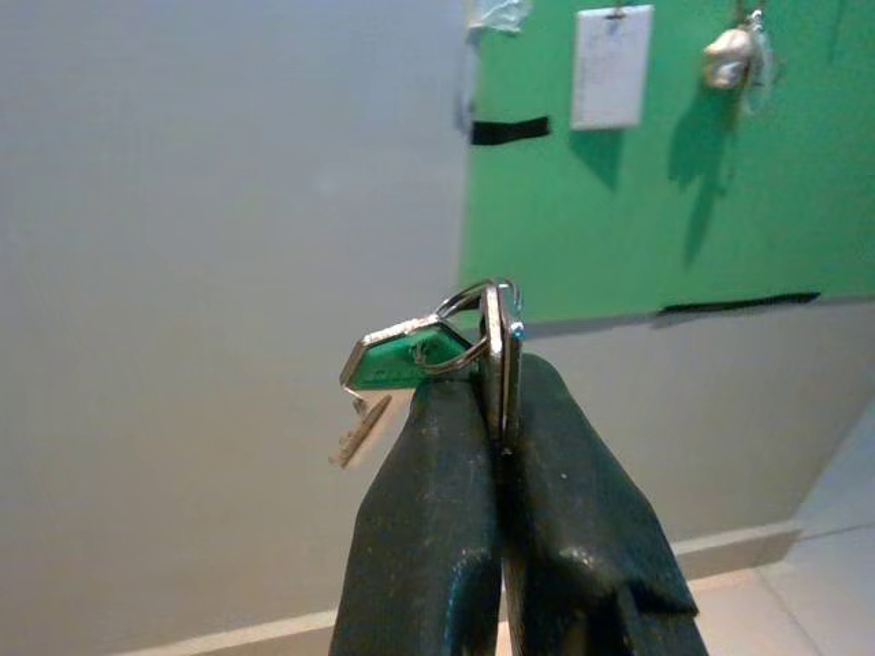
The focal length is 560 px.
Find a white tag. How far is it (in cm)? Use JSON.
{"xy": [611, 41], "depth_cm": 35.4}
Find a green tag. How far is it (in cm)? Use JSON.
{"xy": [387, 368], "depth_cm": 9.5}
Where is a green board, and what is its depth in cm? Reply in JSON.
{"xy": [693, 205], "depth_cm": 44.9}
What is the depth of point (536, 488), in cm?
6.4
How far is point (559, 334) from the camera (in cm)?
50.1
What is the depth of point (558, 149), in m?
0.394
